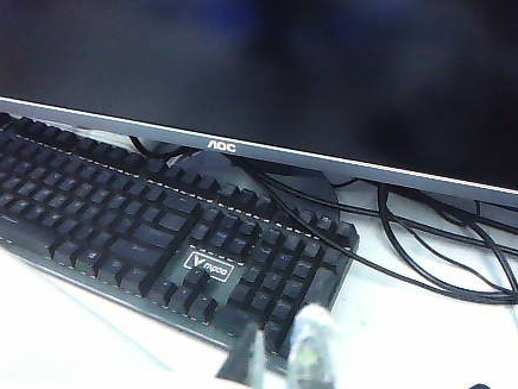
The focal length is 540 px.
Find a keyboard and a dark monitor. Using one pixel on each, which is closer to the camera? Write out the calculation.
Keyboard: at (197, 253), depth ≈ 47.7 cm
Dark monitor: at (459, 17), depth ≈ 33.7 cm
Depths: 33.7 < 47.7
Answer: dark monitor
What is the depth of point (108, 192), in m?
0.522
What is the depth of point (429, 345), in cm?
46.6
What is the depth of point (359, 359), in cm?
45.2
